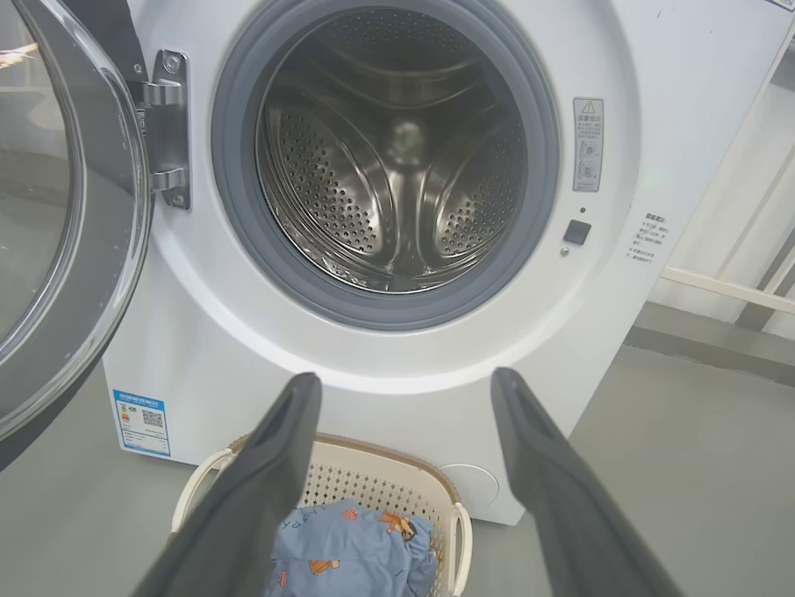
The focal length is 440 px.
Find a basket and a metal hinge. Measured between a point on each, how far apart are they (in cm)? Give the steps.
Basket: pixel (361, 472), depth ~ 54.0 cm
Metal hinge: pixel (158, 95), depth ~ 34.8 cm
Gap in the image plane ~ 40.4 cm
Depth gap = 54.0 - 34.8 = 19.2 cm
Total distance = sqrt(gap in the image plane**2 + depth gap**2) = sqrt(40.4**2 + 19.2**2) = 44.7 cm
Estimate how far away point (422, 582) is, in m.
0.427
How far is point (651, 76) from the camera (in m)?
0.343
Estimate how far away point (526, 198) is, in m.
0.411
